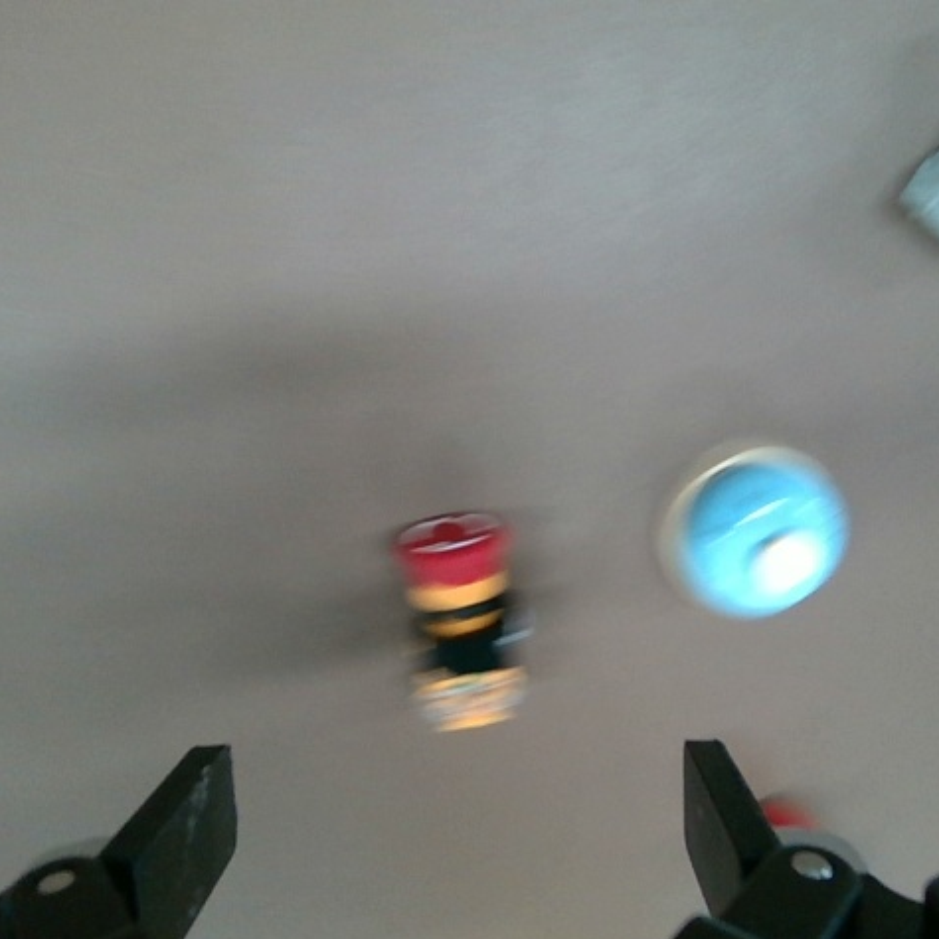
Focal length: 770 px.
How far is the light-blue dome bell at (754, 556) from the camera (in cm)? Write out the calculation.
Real size ≈ 6.3 cm
Endpoints: (754, 449), (754, 617)
Size in pixels = 617 − 449 = 168 px
Distance from the camera = focal length × real size / size in pixels = 770 × 6.3 / 168 = 28.9 cm
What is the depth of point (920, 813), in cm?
35.2
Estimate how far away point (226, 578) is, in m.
0.294
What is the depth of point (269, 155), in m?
0.255
